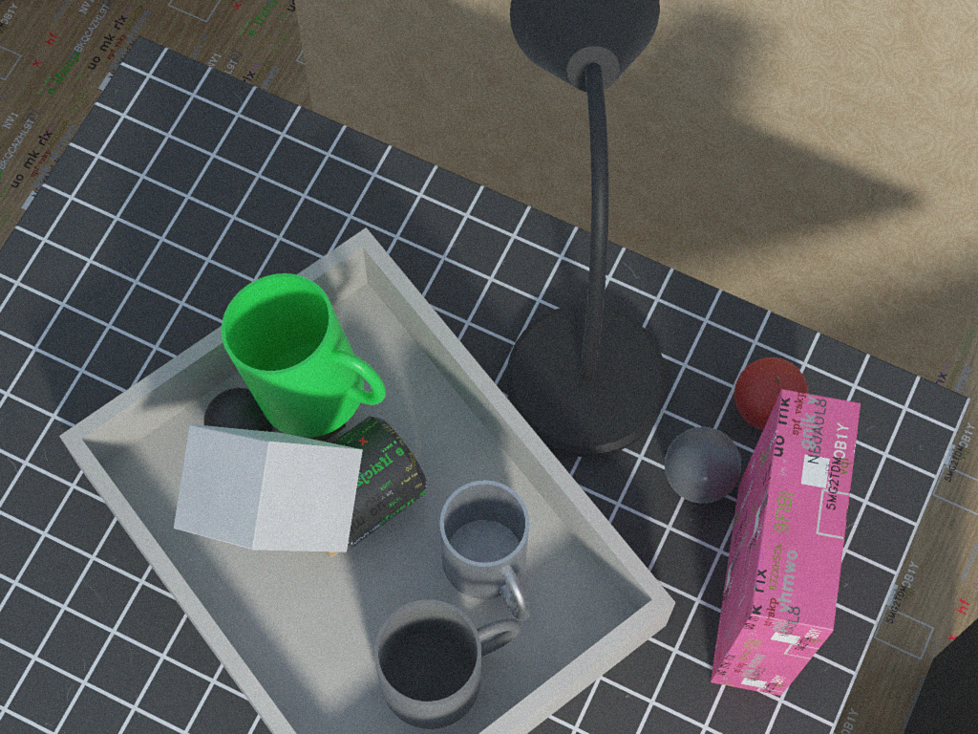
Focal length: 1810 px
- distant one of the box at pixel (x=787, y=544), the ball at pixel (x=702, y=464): ball
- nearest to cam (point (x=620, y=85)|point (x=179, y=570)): point (x=179, y=570)
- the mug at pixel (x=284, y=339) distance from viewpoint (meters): 1.5
